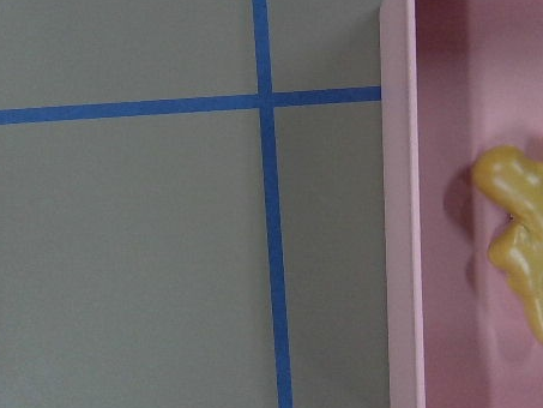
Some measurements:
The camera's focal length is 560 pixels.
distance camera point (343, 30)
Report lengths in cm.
38.3
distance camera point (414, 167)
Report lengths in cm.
28.7
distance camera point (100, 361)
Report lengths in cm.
39.1
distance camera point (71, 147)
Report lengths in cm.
38.2
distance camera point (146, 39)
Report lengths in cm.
37.9
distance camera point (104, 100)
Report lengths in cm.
38.1
